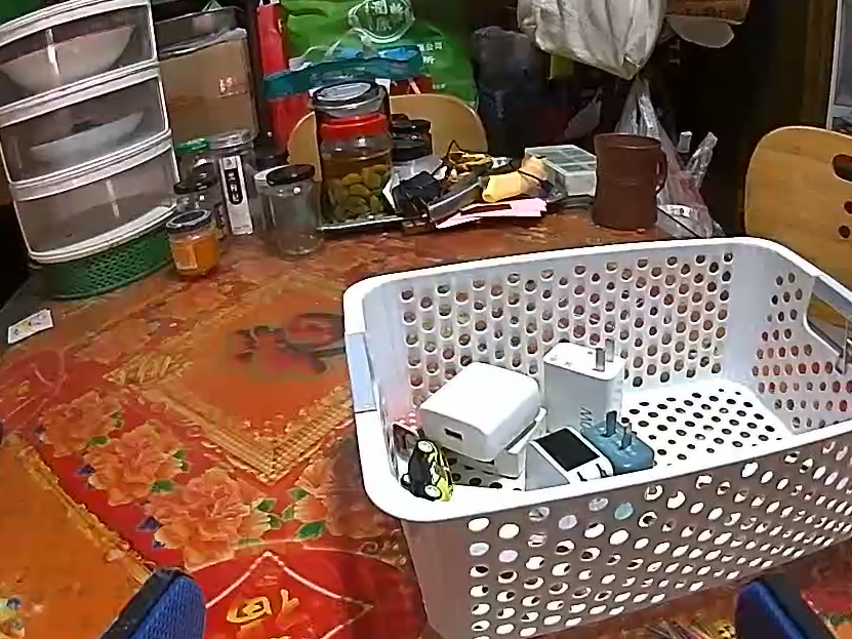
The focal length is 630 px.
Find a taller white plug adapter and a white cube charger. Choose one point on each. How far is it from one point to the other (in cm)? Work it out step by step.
Taller white plug adapter: at (583, 380), depth: about 39.6 cm
White cube charger: at (479, 410), depth: about 37.1 cm
Difference in the image plane: about 6.9 cm
Depth difference = 39.6 - 37.1 = 2.5 cm
Straight-line distance = sqrt(difference in the image plane^2 + depth difference^2) = sqrt(6.9^2 + 2.5^2) = 7.3 cm
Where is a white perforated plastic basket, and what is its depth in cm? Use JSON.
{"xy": [694, 526], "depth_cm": 26.1}
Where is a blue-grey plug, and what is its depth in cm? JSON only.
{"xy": [622, 449], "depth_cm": 34.6}
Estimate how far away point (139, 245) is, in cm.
72.8
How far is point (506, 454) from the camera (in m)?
0.385
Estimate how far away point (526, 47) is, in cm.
125.5
